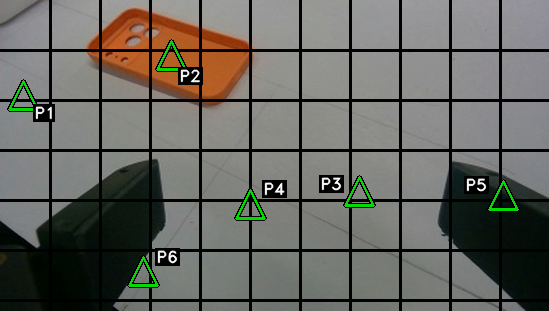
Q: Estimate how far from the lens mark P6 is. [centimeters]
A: approx. 18.3 centimeters
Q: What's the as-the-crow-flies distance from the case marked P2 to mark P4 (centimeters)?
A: approx. 17.4 centimeters
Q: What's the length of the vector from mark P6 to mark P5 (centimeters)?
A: approx. 19.4 centimeters
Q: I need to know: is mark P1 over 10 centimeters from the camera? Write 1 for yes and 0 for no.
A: 1
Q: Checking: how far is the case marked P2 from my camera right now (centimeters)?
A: approx. 27.5 centimeters
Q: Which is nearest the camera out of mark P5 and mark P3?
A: mark P5
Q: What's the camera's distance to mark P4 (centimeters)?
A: approx. 20.0 centimeters
